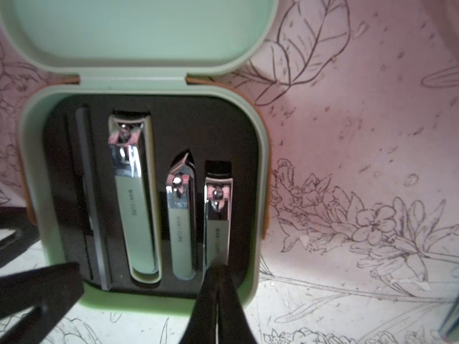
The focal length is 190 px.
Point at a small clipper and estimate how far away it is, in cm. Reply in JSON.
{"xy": [180, 182], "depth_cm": 8.7}
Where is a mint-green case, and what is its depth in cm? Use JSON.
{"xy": [134, 47], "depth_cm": 8.1}
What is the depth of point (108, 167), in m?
0.090
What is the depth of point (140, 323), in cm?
13.0
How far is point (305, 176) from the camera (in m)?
0.098
